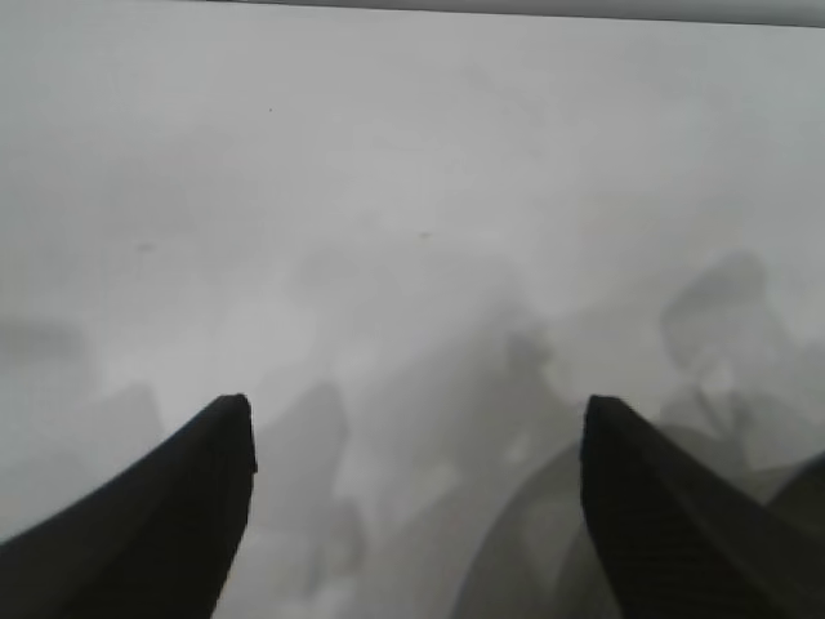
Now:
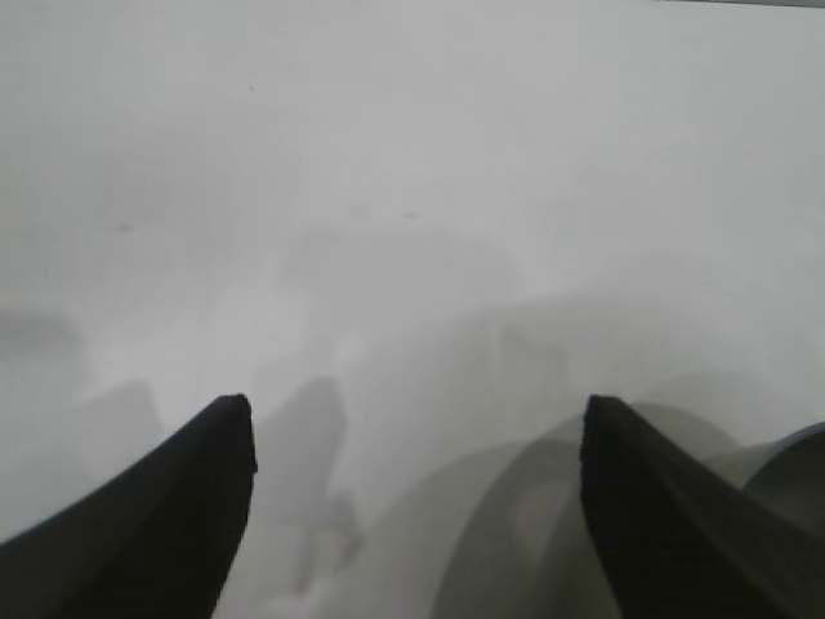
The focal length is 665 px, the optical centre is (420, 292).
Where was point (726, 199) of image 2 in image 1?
[739, 217]
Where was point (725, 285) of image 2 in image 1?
[737, 303]
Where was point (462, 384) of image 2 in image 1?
[471, 395]
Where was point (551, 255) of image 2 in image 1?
[561, 269]
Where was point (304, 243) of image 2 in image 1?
[317, 251]
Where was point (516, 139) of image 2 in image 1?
[528, 154]
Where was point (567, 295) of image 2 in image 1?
[578, 309]
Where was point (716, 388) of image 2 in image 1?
[728, 406]
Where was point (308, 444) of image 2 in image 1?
[316, 450]
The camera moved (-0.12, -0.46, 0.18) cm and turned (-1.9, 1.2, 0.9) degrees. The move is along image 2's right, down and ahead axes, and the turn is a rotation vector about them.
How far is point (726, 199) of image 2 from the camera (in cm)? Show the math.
In image 1: (739, 217)
Lens distortion: small
Corrected for the turn = (739, 217) rotated by (1.9, -1.2, -0.9) degrees = (722, 191)
Shift in y = 191 − 199 = -8 px, too small to triangulate
Estimated depth ≈ 36.8 cm
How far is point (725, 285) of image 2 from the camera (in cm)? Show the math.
In image 1: (737, 303)
Lens distortion: small
Corrected for the turn = (737, 303) rotated by (1.9, -1.2, -0.9) degrees = (720, 276)
Shift in y = 276 − 285 = -9 px, too small to triangulate
Estimated depth ≈ 34.9 cm
